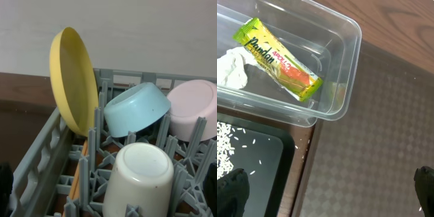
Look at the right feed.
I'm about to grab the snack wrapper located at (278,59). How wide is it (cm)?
4.5cm
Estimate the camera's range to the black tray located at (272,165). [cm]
28.4cm
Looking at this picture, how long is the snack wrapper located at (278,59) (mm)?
136mm
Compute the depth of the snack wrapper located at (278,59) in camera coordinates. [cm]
29.1cm
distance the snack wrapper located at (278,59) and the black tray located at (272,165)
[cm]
15.7cm
